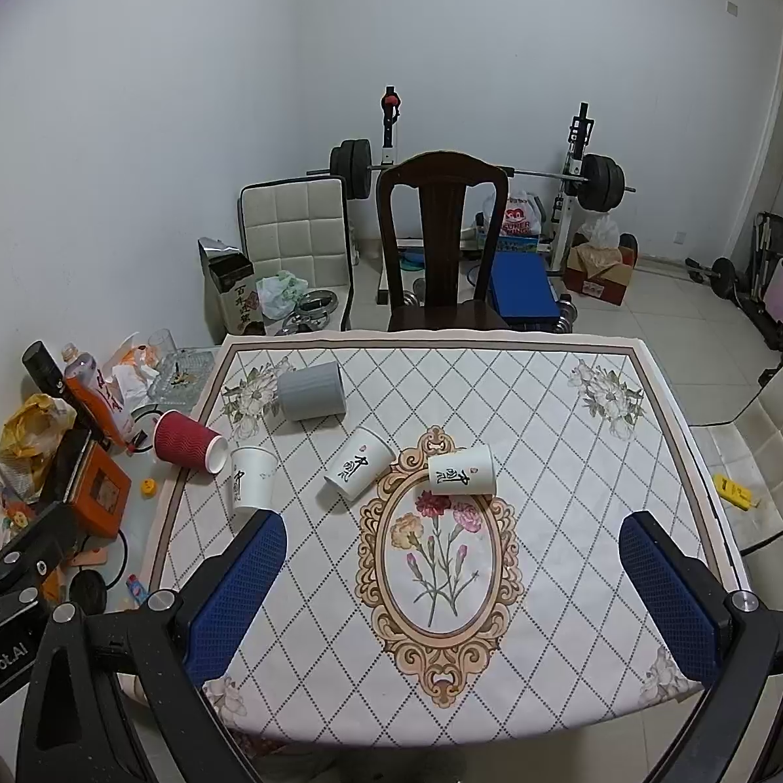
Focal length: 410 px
### A tray lid slides in from the camera's right side. Which is hidden first: the white paper cup at pixel x=463, y=472 or the smaller white cup at pixel x=256, y=466?
the white paper cup

### After mirroring the image left-to-right, would the white paper cup at pixel x=463, y=472 sit to the left or right of the grey cup at pixel x=310, y=392?
left

